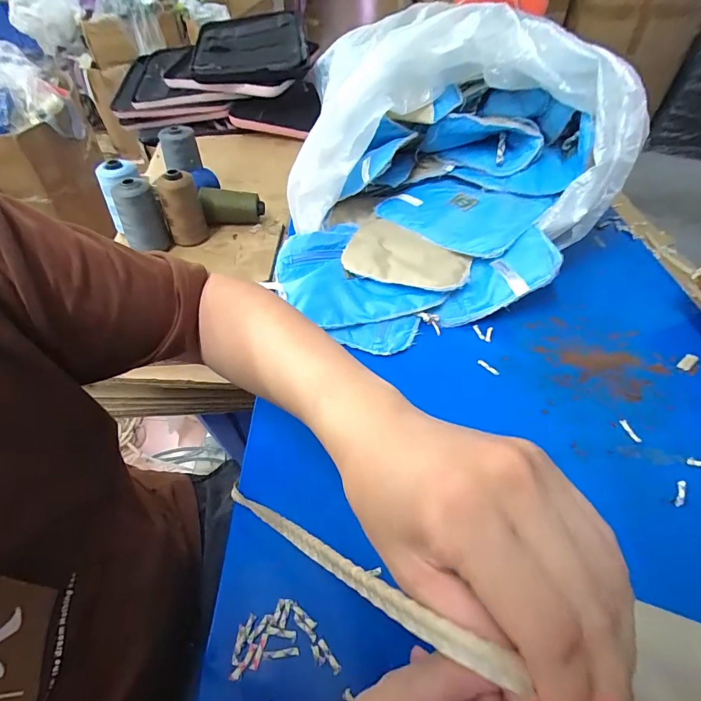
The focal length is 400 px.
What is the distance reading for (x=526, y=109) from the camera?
0.629m

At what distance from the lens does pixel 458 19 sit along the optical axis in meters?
0.516

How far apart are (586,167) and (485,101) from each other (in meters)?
0.193

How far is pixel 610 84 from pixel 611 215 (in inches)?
9.80

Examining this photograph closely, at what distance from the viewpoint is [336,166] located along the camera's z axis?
1.950 ft

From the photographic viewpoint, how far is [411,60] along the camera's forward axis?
1.769ft

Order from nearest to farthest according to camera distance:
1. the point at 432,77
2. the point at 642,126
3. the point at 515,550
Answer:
the point at 515,550
the point at 642,126
the point at 432,77

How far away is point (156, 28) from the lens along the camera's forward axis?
5.658ft

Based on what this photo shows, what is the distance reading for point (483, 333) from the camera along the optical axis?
0.528 meters

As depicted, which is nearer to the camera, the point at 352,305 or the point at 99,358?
the point at 99,358

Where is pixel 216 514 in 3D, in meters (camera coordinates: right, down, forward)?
(-0.152, 0.185, 0.431)

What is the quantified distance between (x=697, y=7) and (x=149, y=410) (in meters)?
2.739

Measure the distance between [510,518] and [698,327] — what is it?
22.18 inches

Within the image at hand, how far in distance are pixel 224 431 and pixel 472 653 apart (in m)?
0.792

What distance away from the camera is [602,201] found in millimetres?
539

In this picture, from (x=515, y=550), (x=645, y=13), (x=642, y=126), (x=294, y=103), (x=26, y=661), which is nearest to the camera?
(x=515, y=550)

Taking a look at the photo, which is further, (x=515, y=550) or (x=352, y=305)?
(x=352, y=305)

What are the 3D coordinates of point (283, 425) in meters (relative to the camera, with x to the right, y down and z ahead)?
(-0.071, 0.079, 0.408)

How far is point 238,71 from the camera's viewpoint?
91.5 centimetres

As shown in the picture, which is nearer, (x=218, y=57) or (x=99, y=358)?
(x=99, y=358)

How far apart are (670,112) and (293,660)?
2.746 metres

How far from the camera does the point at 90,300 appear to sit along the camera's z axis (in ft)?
0.824

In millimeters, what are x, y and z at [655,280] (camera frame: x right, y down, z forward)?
(433, -97, 626)
